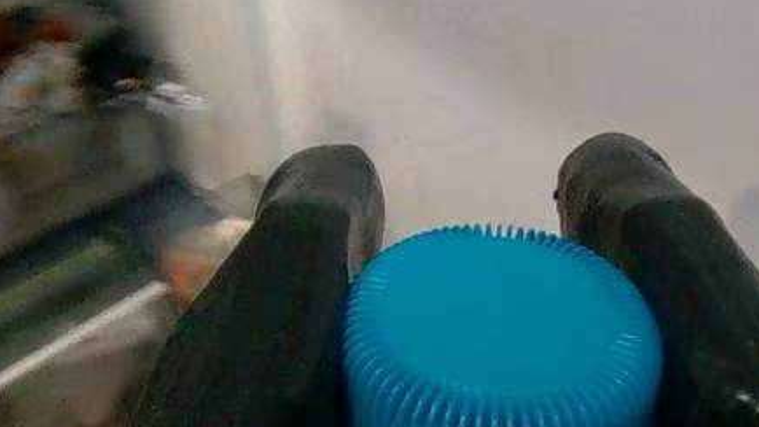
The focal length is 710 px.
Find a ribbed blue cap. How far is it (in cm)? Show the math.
Location: (506, 352)
Opposite edges: (347, 389), (656, 389)
Apparent size = 656 - 347 = 309 px
Real size: about 2.7 cm
Distance from the camera = focal length * real size / apparent size = 710 * 2.7 / 309 = 6.2 cm
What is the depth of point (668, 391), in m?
0.062
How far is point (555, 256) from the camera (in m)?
0.071
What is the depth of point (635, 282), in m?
0.071
